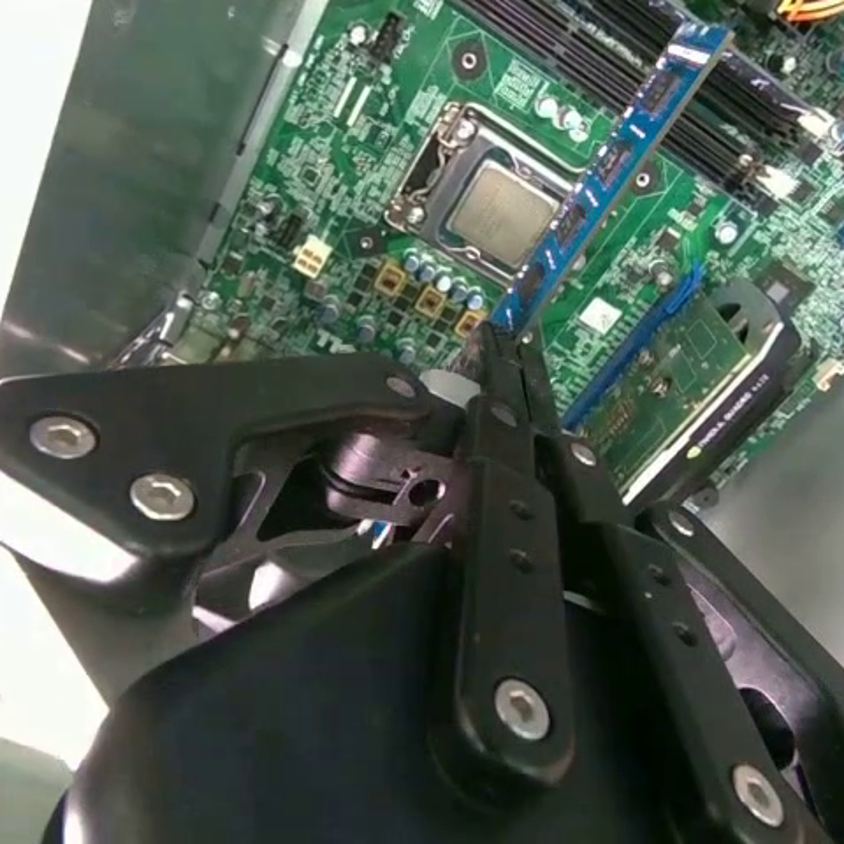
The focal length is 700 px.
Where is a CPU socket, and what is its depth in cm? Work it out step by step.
Position in the image: (496, 201)
Edge pixels: (446, 251), (518, 130)
Apparent size = sqrt((518 - 446)**2 + (251 - 130)**2) = 141 px
Real size ~ 5.0 cm
Depth = focal length * real size / apparent size = 700 * 5.0 / 141 = 24.8 cm
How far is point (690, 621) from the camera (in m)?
0.089
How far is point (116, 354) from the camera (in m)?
0.249
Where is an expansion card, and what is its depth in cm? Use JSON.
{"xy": [707, 377], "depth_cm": 22.3}
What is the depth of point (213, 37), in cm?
17.3
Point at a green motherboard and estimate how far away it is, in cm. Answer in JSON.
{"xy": [331, 176], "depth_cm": 26.0}
